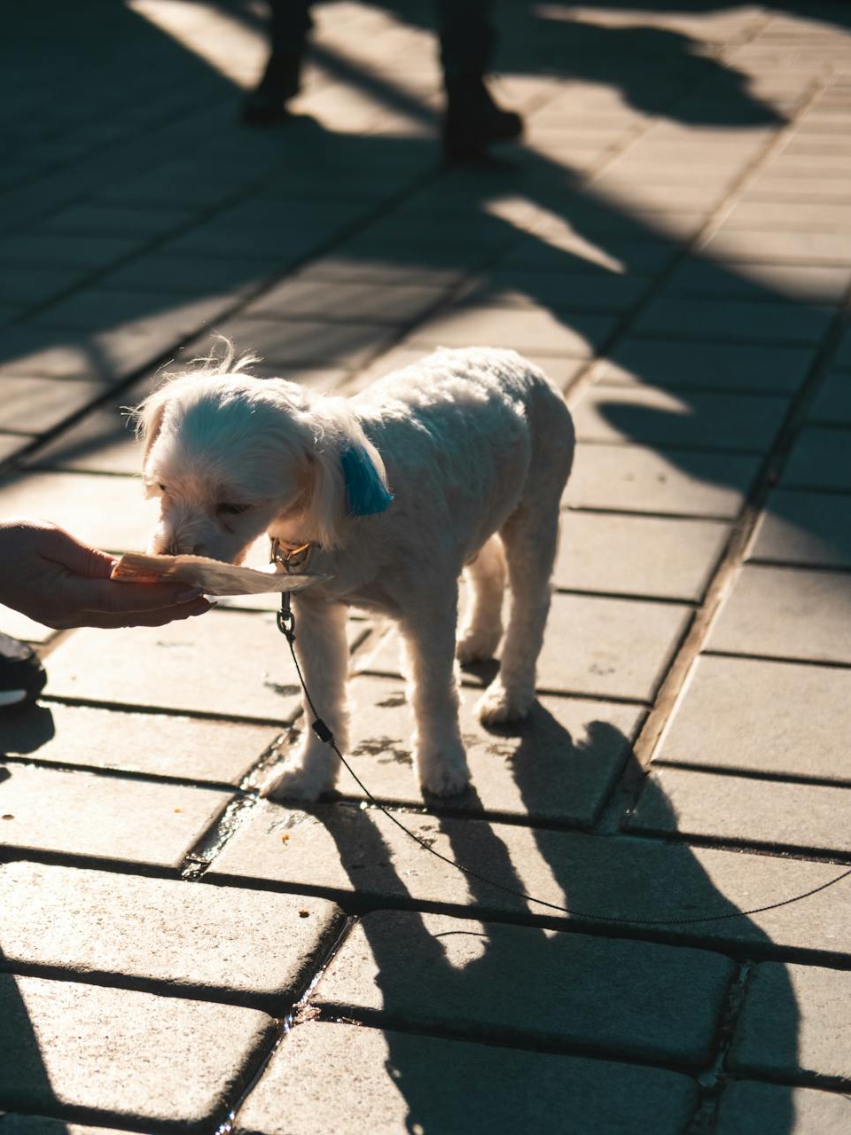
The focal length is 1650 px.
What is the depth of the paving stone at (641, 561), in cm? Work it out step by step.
Edge pixels: (559, 548), (716, 562)
Real size ≈ 35.3 cm
Apparent size = sqrt((716 - 559)^2 + (562 - 548)^2) = 158 px
Depth = focal length * real size / apparent size = 1650 * 35.3 / 158 = 368.6 cm
